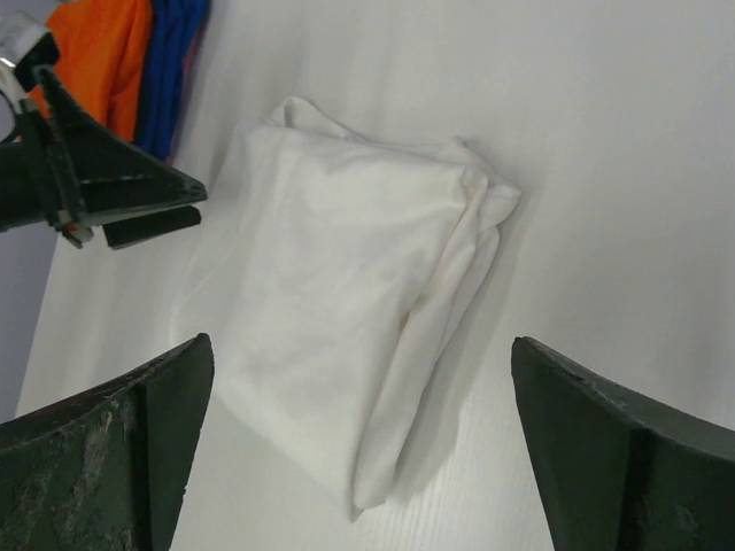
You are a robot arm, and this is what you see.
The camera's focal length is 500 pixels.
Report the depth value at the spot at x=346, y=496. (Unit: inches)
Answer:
11 inches
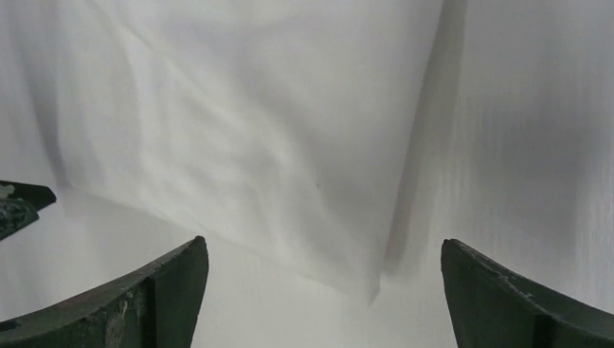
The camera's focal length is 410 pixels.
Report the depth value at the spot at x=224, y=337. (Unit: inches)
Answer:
11 inches
